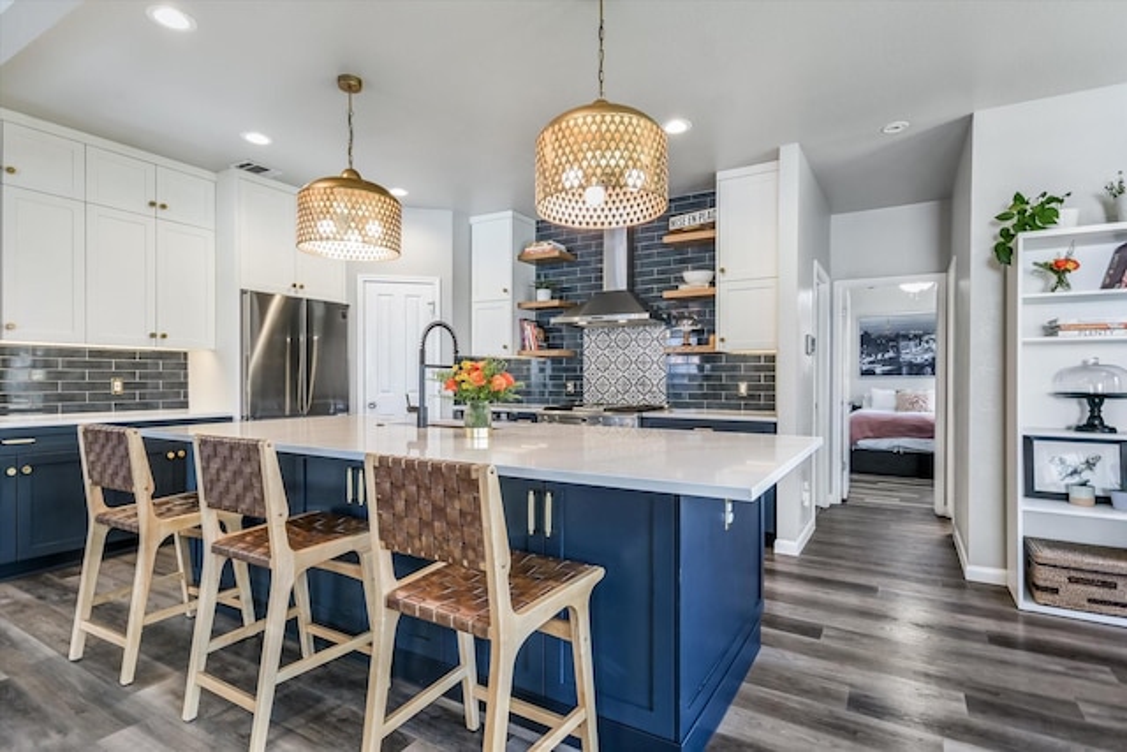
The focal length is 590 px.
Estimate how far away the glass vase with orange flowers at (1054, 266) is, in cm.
295.3
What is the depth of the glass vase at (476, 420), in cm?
225.6
